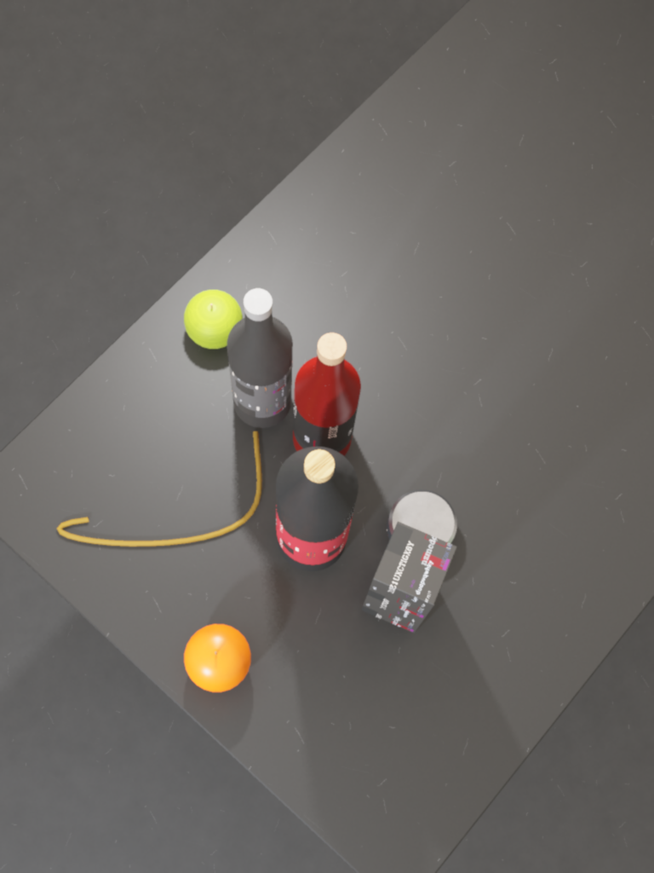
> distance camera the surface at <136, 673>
About 2.04 m
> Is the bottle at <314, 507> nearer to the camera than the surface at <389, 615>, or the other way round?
The bottle at <314, 507>
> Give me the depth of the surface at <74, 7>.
About 2.48 m
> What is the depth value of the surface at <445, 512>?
About 1.42 m
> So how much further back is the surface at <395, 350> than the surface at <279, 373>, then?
About 0.20 m
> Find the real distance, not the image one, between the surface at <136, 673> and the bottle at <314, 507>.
About 0.98 m
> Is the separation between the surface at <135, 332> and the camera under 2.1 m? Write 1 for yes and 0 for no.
1
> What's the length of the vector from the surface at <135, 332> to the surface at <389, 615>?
About 0.50 m
